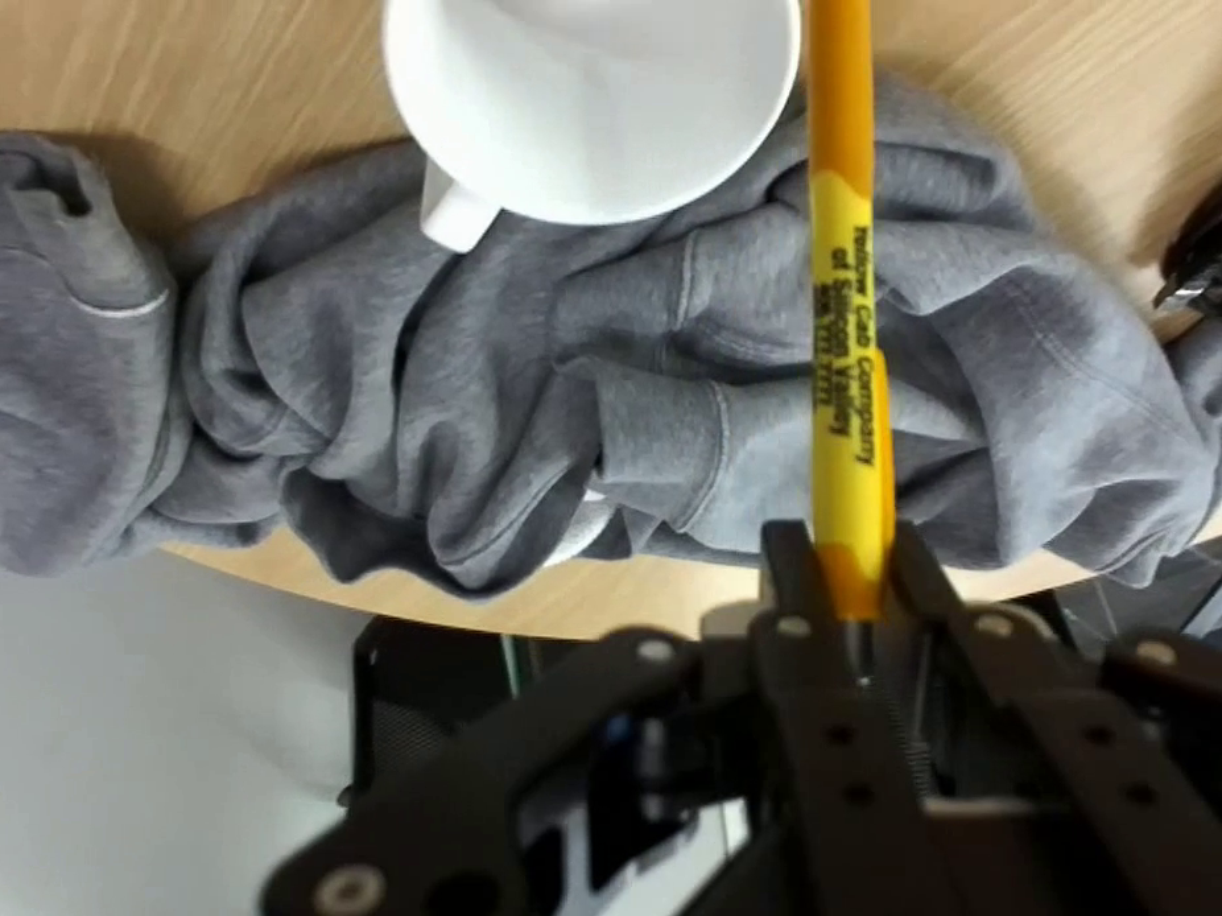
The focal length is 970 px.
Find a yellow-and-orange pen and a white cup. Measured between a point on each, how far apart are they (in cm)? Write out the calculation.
Yellow-and-orange pen: pixel (854, 499), depth ≈ 15.1 cm
White cup: pixel (590, 107), depth ≈ 26.8 cm
Gap in the image plane ≈ 11.7 cm
Depth gap = 26.8 − 15.1 = 11.7 cm
Distance = √(gap in the image plane² + depth gap²) = √(11.7² + 11.7²) = 16.5 cm
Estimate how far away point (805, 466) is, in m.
0.411
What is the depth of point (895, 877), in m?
0.076
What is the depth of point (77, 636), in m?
1.285
